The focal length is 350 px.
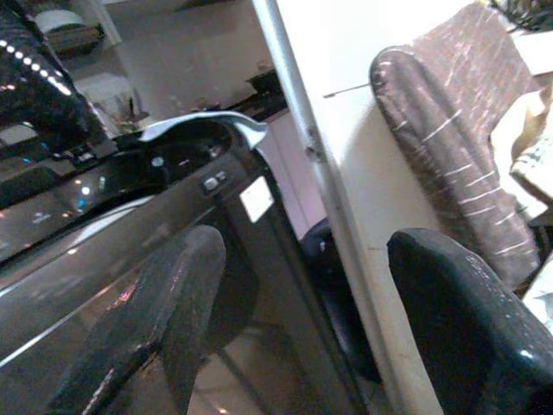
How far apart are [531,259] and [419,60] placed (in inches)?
8.10

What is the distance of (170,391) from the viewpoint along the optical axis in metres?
0.065

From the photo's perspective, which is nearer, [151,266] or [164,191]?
[151,266]

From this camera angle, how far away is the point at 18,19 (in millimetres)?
560

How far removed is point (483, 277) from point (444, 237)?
0.055 ft

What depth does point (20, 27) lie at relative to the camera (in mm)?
555

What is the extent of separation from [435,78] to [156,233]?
31.5 cm

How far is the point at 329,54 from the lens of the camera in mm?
445

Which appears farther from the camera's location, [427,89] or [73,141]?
[73,141]

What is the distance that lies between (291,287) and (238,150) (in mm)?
231

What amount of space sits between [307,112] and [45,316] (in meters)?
0.385

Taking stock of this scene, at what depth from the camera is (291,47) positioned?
460mm

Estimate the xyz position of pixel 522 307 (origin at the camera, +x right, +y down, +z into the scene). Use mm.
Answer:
(43, 18, 62)

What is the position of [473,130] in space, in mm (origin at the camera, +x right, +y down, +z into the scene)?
(181, -71, 327)

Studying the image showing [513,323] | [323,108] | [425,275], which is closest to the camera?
[513,323]

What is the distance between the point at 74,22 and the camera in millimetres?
999

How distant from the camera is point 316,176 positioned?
1.802 feet

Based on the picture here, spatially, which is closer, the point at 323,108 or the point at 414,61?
the point at 414,61

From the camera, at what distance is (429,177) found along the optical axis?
0.335 m

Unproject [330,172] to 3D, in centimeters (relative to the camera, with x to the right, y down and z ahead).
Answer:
(7.6, -5.2, 53.2)

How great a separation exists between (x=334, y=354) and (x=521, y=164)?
1.551 ft

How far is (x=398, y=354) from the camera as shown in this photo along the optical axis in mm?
689

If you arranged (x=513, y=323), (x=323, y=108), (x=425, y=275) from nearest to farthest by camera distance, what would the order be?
(x=513, y=323)
(x=425, y=275)
(x=323, y=108)
